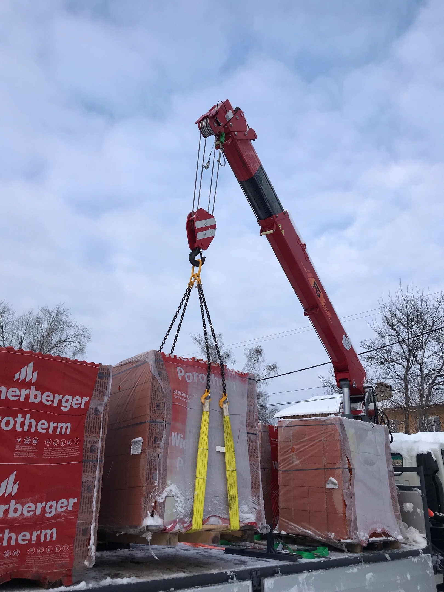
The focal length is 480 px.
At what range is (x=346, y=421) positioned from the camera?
5.18m

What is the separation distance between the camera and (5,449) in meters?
2.74

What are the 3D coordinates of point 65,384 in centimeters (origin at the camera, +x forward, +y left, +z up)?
(312, 102, -58)

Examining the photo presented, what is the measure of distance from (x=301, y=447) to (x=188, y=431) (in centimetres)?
205

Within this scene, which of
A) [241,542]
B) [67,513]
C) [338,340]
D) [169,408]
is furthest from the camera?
[338,340]

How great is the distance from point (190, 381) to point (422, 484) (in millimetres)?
3614

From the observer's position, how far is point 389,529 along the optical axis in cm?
529

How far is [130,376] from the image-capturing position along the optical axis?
4.02 m

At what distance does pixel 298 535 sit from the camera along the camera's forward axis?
509cm

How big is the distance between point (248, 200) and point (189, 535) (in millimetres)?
4456

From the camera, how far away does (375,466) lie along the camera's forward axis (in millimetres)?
5434

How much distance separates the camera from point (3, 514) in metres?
2.66

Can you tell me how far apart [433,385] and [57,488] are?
20.4 meters

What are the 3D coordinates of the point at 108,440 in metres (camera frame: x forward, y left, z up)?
(4.06, 0.96, -1.23)

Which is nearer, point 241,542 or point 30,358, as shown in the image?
point 30,358

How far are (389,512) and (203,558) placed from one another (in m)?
2.42

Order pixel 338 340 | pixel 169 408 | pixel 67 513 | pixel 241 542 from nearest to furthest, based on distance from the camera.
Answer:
pixel 67 513 < pixel 169 408 < pixel 241 542 < pixel 338 340

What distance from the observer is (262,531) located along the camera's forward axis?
4.00 metres

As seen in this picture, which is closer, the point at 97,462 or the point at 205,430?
the point at 97,462

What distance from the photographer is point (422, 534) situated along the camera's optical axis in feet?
18.7

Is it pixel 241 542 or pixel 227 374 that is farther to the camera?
pixel 241 542

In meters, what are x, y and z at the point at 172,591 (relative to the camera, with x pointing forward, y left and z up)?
(3.00, 0.31, -1.85)

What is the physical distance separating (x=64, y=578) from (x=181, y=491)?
95 cm
